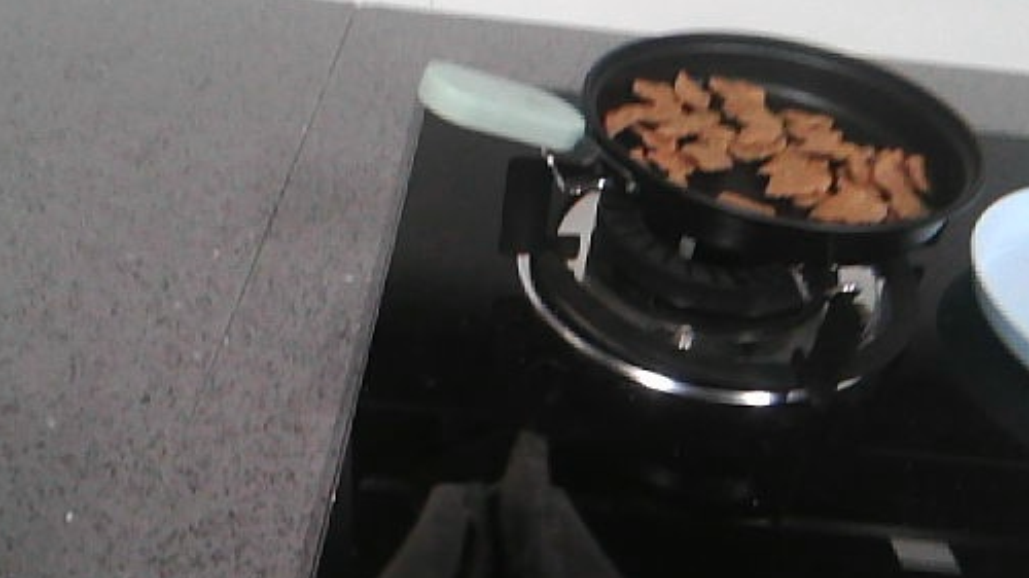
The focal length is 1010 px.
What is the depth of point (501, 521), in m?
0.12
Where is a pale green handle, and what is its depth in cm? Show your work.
Location: (499, 99)
Opposite edges: (418, 84), (585, 131)
Span in pixels = √((585 − 418)² + (131 − 84)²) = 173 px
Real span ≈ 6.5 cm
Depth = focal length × real span / span in pixels = 1010 × 6.5 / 173 = 37.9 cm
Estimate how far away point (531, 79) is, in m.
0.62
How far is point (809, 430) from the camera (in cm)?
40.5
